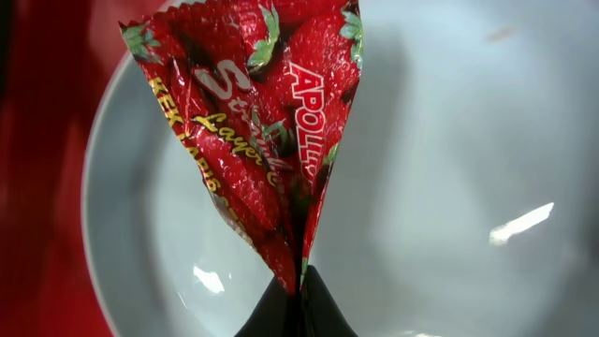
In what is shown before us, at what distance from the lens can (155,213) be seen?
0.112 metres

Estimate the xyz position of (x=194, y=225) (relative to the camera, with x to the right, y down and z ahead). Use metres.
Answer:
(-0.039, 0.022, 0.115)

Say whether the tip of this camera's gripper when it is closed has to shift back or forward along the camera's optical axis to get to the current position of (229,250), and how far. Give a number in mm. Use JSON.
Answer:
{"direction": "forward", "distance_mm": 20}

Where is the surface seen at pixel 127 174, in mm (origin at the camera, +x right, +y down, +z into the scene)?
(-58, 2, 103)

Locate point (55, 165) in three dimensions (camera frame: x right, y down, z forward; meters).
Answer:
(-0.096, -0.001, 0.120)

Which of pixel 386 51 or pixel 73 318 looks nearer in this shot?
pixel 386 51

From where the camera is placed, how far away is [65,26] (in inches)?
4.35

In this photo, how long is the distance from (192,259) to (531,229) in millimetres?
120

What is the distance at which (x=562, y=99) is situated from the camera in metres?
0.087

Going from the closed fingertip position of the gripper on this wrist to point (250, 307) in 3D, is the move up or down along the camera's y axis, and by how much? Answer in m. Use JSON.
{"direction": "down", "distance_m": 0.020}

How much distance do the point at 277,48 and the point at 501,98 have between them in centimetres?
7.0

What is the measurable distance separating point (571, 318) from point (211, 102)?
0.428ft

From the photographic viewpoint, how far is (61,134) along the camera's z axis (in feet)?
0.385

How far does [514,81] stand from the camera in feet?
0.293

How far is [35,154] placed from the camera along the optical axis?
0.119 meters

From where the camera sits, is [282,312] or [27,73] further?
[27,73]

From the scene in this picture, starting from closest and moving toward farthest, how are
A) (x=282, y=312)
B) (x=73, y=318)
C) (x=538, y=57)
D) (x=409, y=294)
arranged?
(x=282, y=312) < (x=538, y=57) < (x=409, y=294) < (x=73, y=318)

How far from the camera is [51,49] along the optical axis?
0.368 feet

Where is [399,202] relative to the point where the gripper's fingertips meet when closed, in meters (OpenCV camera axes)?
(0.036, -0.023, 0.010)

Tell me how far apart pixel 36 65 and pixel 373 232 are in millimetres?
140

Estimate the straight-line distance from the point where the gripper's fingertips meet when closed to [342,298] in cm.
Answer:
2.9

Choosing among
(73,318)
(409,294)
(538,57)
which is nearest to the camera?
(538,57)

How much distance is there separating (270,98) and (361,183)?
1.90 inches

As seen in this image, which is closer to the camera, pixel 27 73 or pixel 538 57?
pixel 538 57

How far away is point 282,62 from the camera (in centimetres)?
7.3

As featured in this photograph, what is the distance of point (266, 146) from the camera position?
2.89 inches

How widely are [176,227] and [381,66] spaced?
0.305ft
